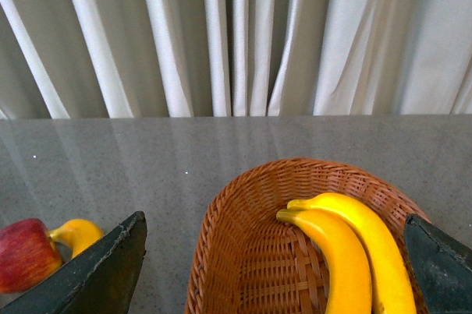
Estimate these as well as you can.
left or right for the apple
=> left
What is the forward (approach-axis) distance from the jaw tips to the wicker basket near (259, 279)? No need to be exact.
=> 141 mm
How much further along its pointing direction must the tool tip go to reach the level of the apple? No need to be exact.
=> 138 mm
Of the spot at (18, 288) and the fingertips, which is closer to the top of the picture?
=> the fingertips
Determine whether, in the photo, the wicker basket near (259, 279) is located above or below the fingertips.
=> below
